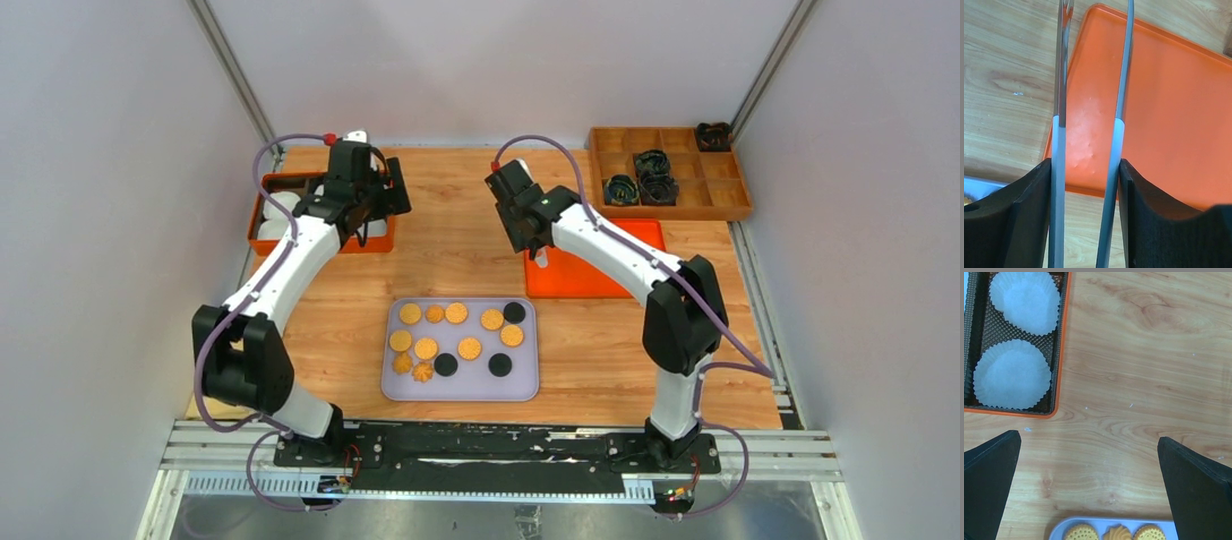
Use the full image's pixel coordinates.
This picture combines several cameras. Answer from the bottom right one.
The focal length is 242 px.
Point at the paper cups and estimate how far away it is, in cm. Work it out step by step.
Location: (1012, 375)
Endpoints: (975, 370), (1050, 376)
Apparent span = √((1050 − 975)² + (376 − 370)²) = 75 px
True span ≈ 8.9 cm
Depth = focal length × true span / apparent span = 242 × 8.9 / 75 = 28.7 cm
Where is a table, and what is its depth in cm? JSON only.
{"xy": [1160, 344], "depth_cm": 35.2}
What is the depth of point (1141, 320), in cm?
34.7
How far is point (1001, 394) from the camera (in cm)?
28.7
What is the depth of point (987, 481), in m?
0.10
